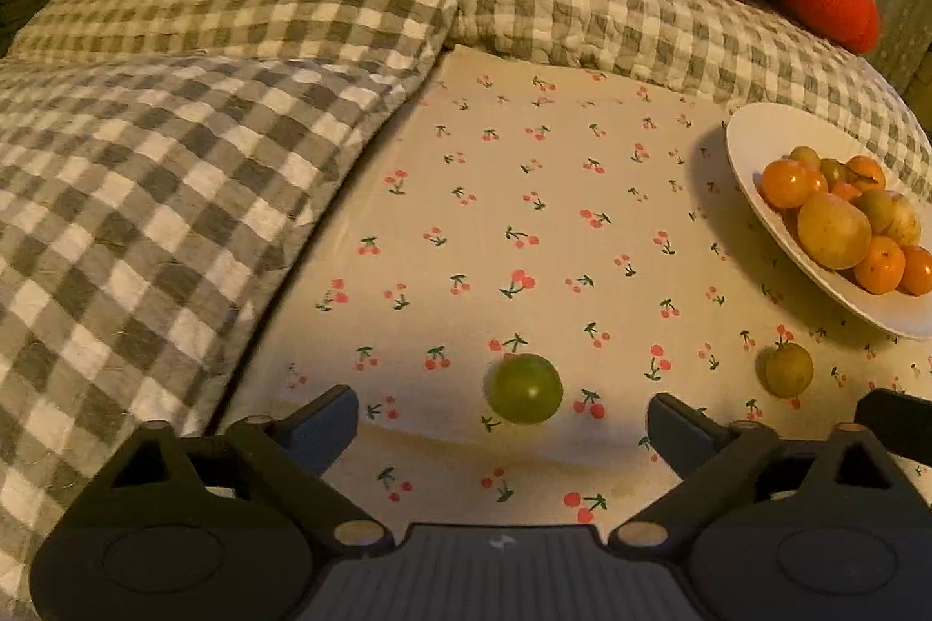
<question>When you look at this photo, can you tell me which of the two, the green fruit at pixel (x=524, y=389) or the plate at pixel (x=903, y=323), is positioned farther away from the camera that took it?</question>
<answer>plate</answer>
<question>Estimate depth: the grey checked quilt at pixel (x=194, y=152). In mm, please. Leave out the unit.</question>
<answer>177</answer>
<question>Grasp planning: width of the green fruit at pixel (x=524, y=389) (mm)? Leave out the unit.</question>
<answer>30</answer>
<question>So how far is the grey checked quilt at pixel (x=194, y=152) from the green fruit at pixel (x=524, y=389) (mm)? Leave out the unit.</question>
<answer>175</answer>
